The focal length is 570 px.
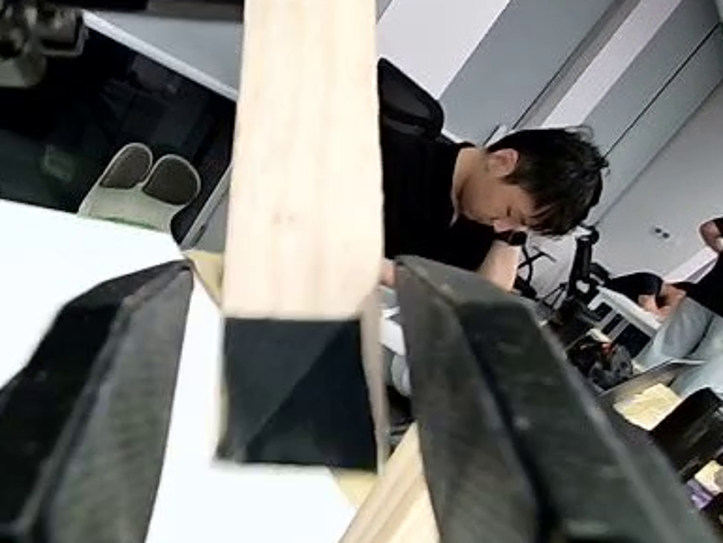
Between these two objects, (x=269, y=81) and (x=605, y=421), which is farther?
(x=269, y=81)

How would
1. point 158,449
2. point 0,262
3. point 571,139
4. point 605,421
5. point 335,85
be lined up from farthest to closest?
point 571,139 > point 0,262 > point 335,85 > point 158,449 > point 605,421

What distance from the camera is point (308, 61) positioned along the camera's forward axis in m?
0.105

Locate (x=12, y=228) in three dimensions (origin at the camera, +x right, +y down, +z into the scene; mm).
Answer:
(-333, -41, 509)

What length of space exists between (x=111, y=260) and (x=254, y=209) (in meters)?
0.535

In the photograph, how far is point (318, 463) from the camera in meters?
0.094

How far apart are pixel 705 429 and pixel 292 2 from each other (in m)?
1.133

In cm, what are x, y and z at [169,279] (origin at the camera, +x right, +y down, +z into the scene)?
(-3.1, 0.1, 9.0)

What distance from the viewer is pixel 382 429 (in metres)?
0.098

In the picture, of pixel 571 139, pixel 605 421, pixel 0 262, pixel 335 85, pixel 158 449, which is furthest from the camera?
pixel 571 139

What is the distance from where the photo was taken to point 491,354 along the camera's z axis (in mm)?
69

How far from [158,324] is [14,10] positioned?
0.061 m

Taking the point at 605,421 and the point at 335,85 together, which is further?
the point at 335,85

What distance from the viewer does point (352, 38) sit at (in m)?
0.106

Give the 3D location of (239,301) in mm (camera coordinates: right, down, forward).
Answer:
(-21, 5, 97)

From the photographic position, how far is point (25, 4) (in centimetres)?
9.5

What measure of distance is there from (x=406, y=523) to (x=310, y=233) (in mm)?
155

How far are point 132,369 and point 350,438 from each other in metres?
0.040

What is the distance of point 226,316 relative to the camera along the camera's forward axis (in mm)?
97

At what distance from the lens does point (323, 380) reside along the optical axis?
96 millimetres

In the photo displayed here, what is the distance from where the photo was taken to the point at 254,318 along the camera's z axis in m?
0.096

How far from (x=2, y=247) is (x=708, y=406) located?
1081 millimetres

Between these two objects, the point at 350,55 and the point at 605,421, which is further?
the point at 350,55
